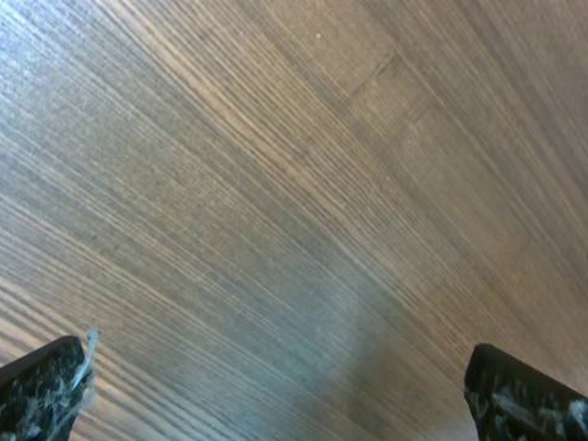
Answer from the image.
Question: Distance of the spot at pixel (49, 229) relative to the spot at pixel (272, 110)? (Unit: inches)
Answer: Approximately 4.8 in.

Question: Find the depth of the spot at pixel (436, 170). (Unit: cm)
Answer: Approximately 24.9 cm.

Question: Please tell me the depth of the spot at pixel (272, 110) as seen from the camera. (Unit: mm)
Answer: Approximately 205 mm.

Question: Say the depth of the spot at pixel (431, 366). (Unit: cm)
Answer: Approximately 27.7 cm.

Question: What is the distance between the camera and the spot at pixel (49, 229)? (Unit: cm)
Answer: Approximately 17.8 cm.

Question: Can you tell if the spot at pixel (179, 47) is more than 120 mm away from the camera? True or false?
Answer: True.

